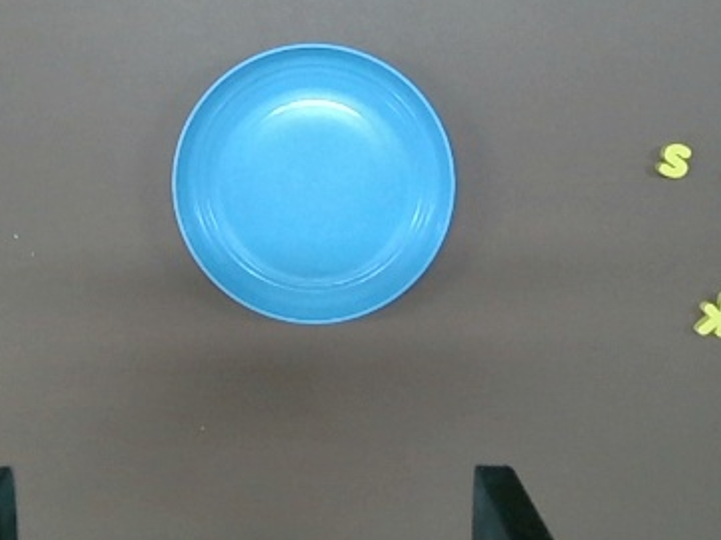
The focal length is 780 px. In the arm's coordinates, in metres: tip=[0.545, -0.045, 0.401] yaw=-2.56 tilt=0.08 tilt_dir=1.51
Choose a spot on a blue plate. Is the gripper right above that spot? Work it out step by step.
Blue plate: pixel (314, 185)
Spot straight below the gripper: (307, 192)
Error right in the picture ≈ 0.005 m
Error up in the picture ≈ 0.006 m
Picture right, in the arm's axes = (cos(yaw), sin(yaw)) = (cos(-2.56), sin(-2.56)) = (-0.836, -0.549)
Picture up, in the arm's axes = (-sin(yaw), cos(yaw)) = (0.549, -0.836)
Move = error right × picture right + error up × picture up = 0.005 × (-0.836, -0.549) + 0.006 × (0.549, -0.836) = (-0.001, -0.008) m
Goal = tip + move = (0.545, -0.045) + (-0.001, -0.008) = (0.544, -0.053) m
Distance to move = √((-0.001)² + (-0.008)²) = 0.008 m
Lined up (within 0.02 m)? 0.008 < 0.02, so yes
